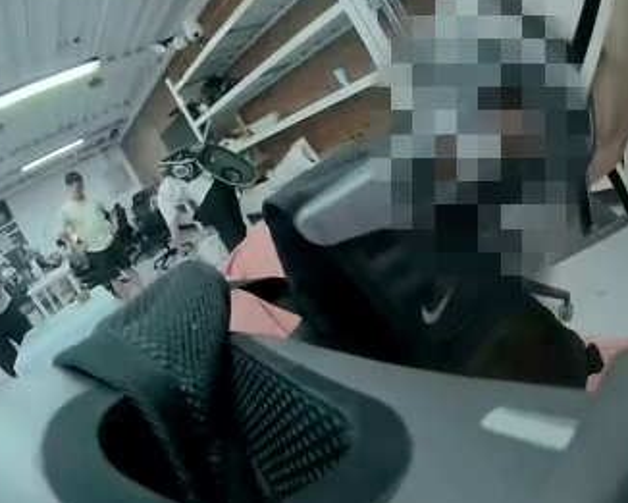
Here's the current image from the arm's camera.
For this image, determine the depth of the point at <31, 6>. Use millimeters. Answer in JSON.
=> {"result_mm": 1025}
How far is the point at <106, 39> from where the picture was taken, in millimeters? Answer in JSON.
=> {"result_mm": 2120}
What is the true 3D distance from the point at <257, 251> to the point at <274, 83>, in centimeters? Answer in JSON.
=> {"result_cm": 252.9}
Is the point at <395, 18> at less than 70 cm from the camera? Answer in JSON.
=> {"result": false}
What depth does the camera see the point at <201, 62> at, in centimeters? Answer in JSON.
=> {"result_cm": 203.6}
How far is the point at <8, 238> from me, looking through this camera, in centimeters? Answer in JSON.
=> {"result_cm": 348.7}
